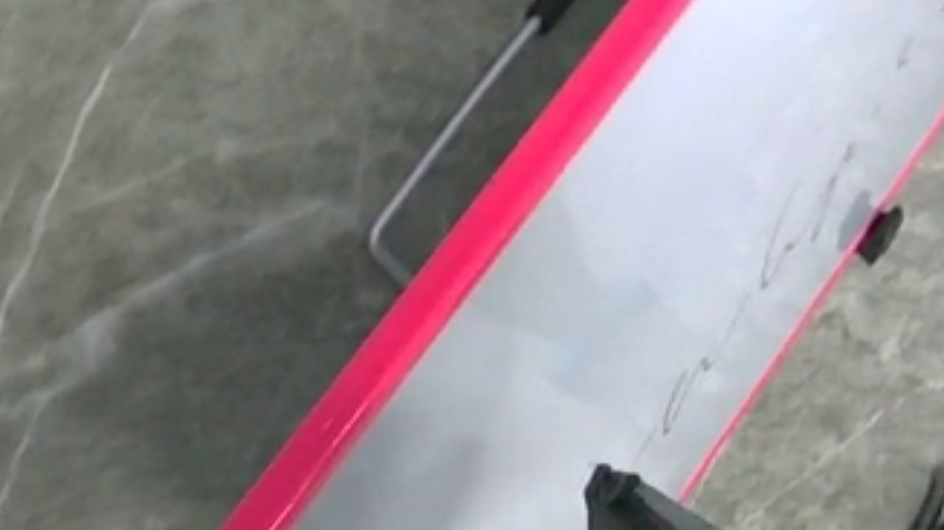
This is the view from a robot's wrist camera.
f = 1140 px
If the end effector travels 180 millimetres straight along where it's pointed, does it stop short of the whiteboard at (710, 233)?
No

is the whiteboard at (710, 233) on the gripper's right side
Yes

